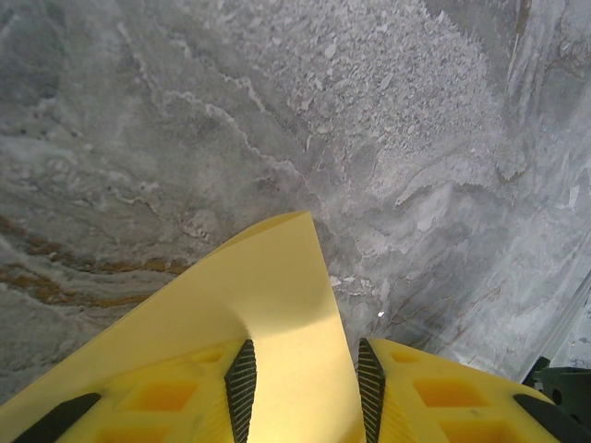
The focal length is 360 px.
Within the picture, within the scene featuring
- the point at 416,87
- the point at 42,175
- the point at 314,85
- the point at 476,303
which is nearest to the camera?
the point at 42,175

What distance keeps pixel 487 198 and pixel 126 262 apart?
0.162 metres

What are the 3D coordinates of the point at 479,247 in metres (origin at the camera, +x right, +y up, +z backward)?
(0.092, -0.013, -0.184)

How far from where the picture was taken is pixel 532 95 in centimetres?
17.1

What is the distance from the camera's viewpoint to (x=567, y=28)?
6.92 inches

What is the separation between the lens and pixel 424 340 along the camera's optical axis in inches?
6.77

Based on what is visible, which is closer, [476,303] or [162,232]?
[162,232]

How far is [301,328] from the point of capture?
10.3cm

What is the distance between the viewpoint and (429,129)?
12.0 centimetres

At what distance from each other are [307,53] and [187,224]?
4.5 cm

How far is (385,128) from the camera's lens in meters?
0.104

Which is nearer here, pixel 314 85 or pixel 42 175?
pixel 42 175

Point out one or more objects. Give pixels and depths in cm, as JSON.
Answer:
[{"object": "marble", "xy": [277, 93], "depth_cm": 7.7}, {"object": "sheet", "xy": [268, 277], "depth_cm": 8.8}]

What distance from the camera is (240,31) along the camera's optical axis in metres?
0.067

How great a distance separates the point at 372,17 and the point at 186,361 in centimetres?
9.0

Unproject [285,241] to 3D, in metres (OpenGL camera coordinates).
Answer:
(-0.003, -0.005, -0.089)

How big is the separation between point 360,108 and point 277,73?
29mm

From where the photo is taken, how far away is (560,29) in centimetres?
17.0
